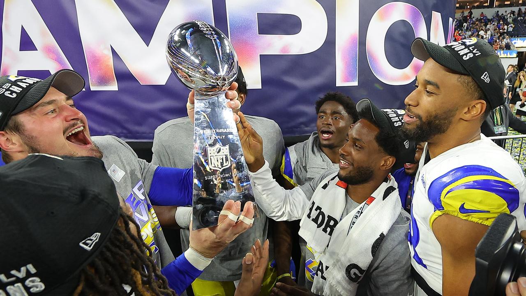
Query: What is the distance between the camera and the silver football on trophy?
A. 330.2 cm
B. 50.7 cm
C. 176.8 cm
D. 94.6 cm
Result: D.
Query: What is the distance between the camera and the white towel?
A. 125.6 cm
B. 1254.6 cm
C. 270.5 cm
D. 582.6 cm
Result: A.
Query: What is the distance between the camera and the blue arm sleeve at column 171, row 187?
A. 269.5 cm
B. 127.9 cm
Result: B.
